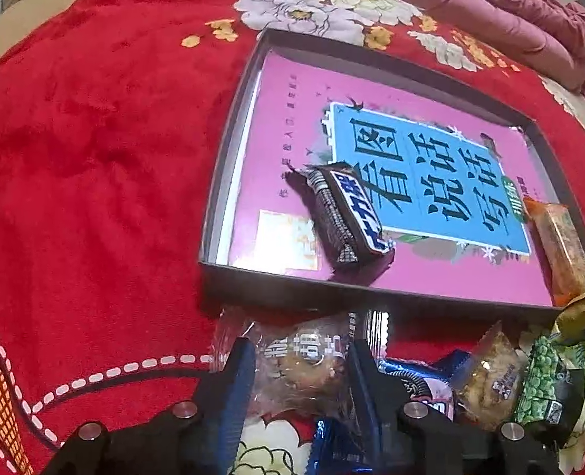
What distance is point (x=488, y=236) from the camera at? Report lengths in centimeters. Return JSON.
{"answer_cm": 20.6}
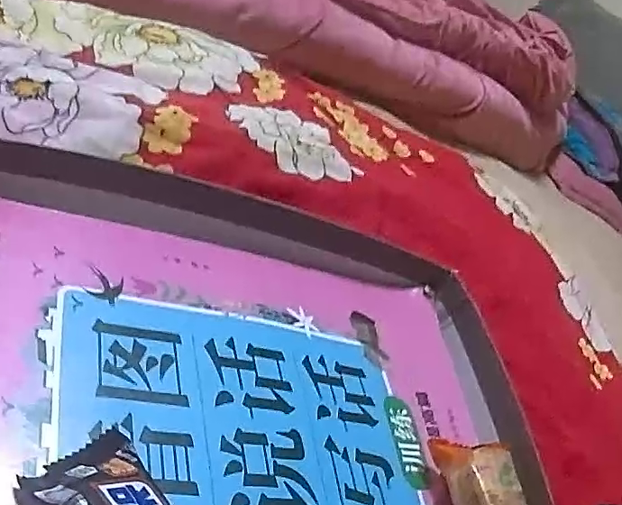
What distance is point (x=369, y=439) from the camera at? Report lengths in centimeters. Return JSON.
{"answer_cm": 24.8}
